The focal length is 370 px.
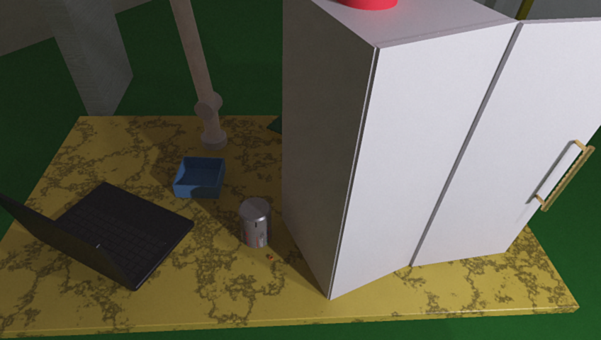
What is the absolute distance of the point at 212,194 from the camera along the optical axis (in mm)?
983

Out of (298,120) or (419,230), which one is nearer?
(298,120)

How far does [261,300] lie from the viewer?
0.791 m

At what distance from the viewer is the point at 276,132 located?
1182mm

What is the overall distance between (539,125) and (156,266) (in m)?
0.811

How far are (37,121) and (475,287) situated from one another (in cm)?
269.5

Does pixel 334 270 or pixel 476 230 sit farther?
pixel 476 230

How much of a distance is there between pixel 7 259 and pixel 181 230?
38.8 cm

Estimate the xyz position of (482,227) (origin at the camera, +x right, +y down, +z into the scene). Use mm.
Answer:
(399, 126, 800)

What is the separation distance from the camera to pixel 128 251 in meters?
0.850

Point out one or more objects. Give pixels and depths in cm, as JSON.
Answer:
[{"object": "can", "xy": [255, 222], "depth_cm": 81.1}, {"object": "tray", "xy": [200, 176], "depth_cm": 105.1}, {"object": "laptop", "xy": [113, 227], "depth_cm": 89.9}]

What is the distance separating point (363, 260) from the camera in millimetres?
738

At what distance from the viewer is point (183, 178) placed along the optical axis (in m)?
1.041

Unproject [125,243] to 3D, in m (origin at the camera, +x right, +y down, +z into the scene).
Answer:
(-0.415, 0.174, 0.867)

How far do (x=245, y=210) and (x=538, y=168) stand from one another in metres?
0.595

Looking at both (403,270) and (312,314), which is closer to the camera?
(312,314)

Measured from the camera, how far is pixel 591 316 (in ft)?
5.169

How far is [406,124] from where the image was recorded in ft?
1.666
